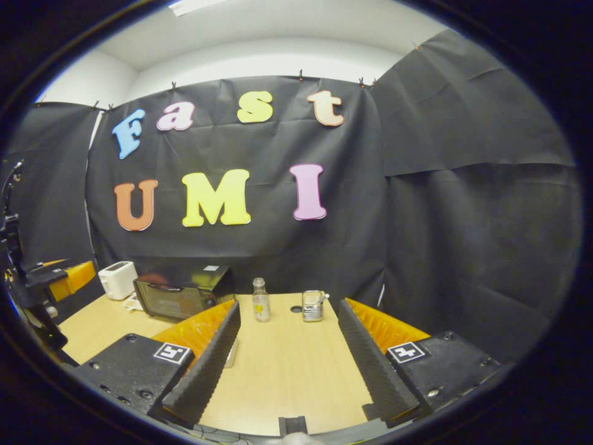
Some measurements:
So how much further back is the small metallic container seen at (312, 306) than the table seen at (285, 371), then? Round it.
approx. 27 centimetres
So how much further back is point (337, 301) than point (134, 328), then? Round it.
approx. 54 centimetres
So how much further back is point (271, 175) than point (422, 277), then? Round it.
approx. 23 centimetres
So how much further back is point (322, 198) than point (435, 137), then? Round it.
approx. 36 centimetres
Find the depth of point (343, 190). Round it.
approx. 95 centimetres
Give an estimate of the distance between the table seen at (285, 371) and the small metallic container seen at (312, 306). Round it.
approx. 30 centimetres
What's the spatial distance between point (343, 190) and point (435, 137)? Round it.
approx. 54 centimetres
